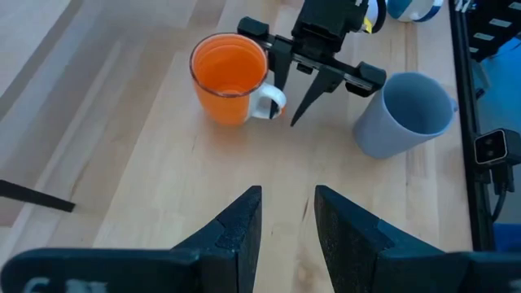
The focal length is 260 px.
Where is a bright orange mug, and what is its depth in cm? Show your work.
Position in the image: (229, 59)
Opposite edges: (212, 35), (250, 115)
Apparent span = √((250 − 212)² + (115 − 35)²) = 89 px
True span ≈ 10.2 cm
Distance from the camera = focal length × true span / apparent span = 260 × 10.2 / 89 = 29.8 cm
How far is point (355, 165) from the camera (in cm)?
37.9
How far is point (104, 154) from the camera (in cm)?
34.3
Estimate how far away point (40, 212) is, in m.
0.308
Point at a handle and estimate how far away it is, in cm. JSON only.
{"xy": [269, 92], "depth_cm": 30.9}
